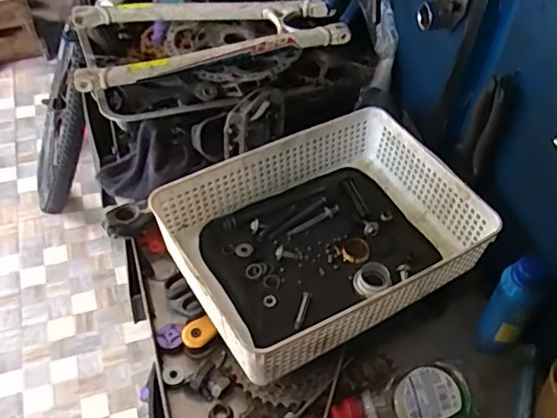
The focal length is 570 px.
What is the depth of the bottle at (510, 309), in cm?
62.6
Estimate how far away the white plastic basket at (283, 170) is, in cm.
66.4
